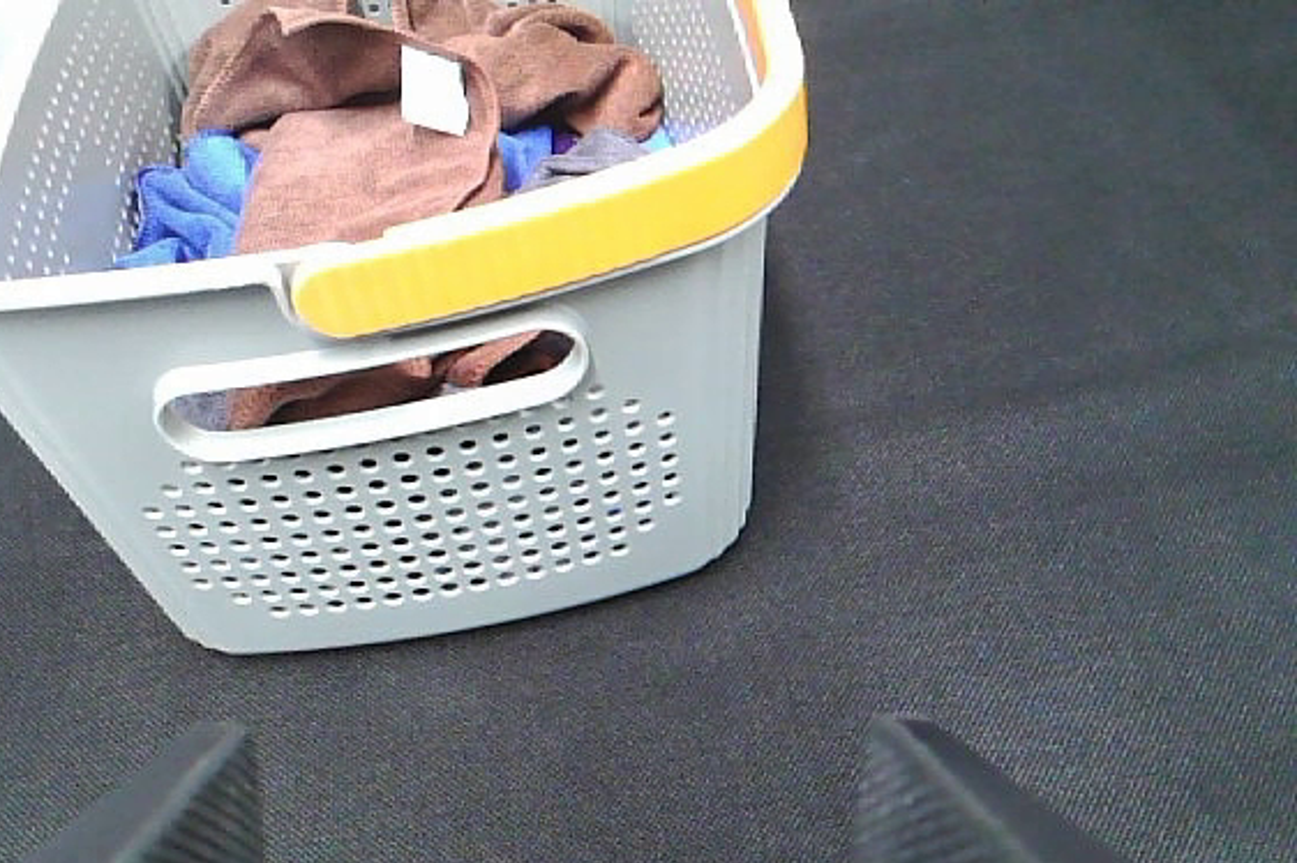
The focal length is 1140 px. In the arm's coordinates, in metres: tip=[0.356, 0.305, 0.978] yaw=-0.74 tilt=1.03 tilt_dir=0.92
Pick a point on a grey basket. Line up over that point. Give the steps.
Grey basket: pixel (467, 508)
Spot straight below the gripper: below the image
Gap right in the image ≈ -0.050 m
Gap up in the image ≈ 0.178 m
Image right, in the arm's axes = (cos(yaw), sin(yaw)) = (cos(-0.74), sin(-0.74)) = (0.738, -0.674)
Image up, in the arm's axes = (-sin(yaw), cos(yaw)) = (0.674, 0.738)
Move = gap right × image right + gap up × image up = -0.050 × (0.738, -0.674) + 0.178 × (0.674, 0.738) = (0.083, 0.165) m
Target = tip + move = (0.356, 0.305) + (0.083, 0.165) = (0.439, 0.470) m
Distance to move = √(0.083² + 0.165²) = 0.185 m
Lined up before moving (within 0.02 m)? 0.185 ≥ 0.02, so no
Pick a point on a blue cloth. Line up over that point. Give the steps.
Blue cloth: pixel (188, 194)
Spot straight below the gripper: below the image
Gap right in the image ≈ -0.178 m
Gap up in the image ≈ 0.356 m
Image right, in the arm's axes = (cos(yaw), sin(yaw)) = (cos(-0.74), sin(-0.74)) = (0.738, -0.674)
Image up, in the arm's axes = (-sin(yaw), cos(yaw)) = (0.674, 0.738)
Move = gap right × image right + gap up × image up = -0.178 × (0.738, -0.674) + 0.356 × (0.674, 0.738) = (0.109, 0.383) m
Target = tip + move = (0.356, 0.305) + (0.109, 0.383) = (0.465, 0.688) m
Distance to move = √(0.109² + 0.383²) = 0.398 m
Lined up before moving (within 0.02 m)? 0.398 ≥ 0.02, so no
